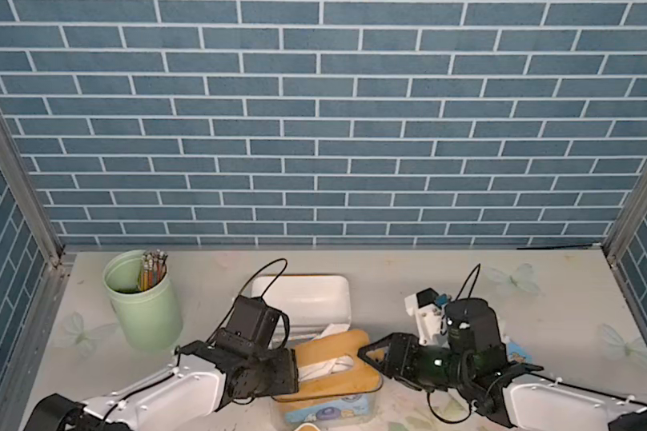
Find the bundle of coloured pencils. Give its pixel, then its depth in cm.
(153, 264), 95.8 cm
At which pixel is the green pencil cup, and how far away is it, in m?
(150, 318), 1.019 m
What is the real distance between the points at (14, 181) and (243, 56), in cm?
50.1
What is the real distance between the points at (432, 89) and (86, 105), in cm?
59.0
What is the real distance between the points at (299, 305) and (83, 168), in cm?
48.5
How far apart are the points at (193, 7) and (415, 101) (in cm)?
38.8
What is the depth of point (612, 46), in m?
0.941
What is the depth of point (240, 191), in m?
1.157
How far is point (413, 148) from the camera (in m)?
1.081
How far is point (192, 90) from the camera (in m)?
0.990
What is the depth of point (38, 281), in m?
1.227
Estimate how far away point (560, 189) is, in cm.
115.8
